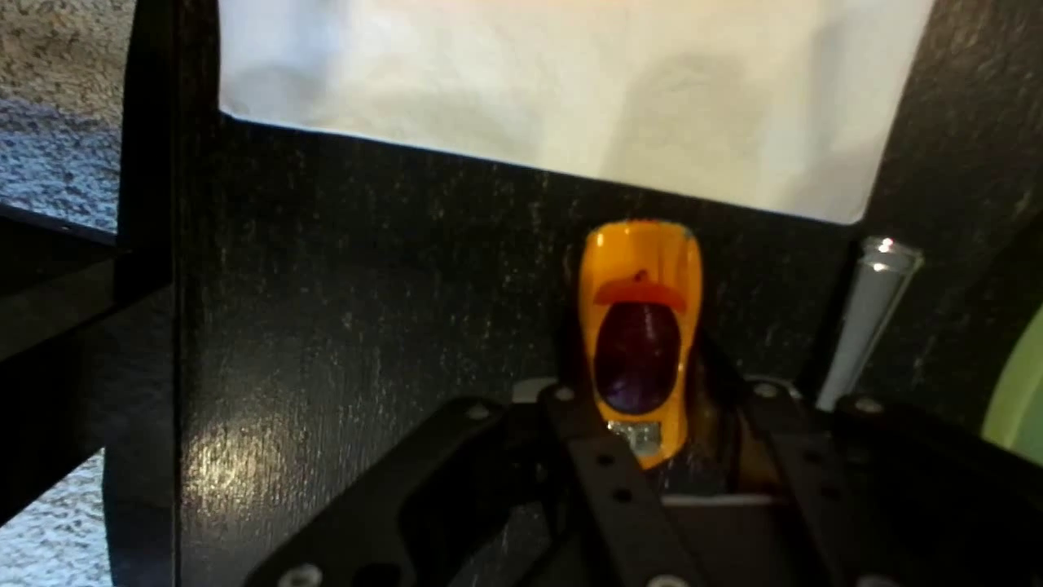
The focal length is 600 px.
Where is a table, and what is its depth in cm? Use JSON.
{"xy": [367, 325], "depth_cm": 16.9}
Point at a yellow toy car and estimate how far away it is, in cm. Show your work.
Position in the image: (641, 343)
Opposite edges: (583, 340), (691, 347)
Size in the image = √((691 - 583)² + (347 - 340)²) = 108 px
True size ≈ 2.7 cm
Depth = focal length × true size / size in the image = 600 × 2.7 / 108 = 15.0 cm
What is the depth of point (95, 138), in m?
0.55
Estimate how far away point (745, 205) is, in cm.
15.6
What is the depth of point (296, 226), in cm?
16.0
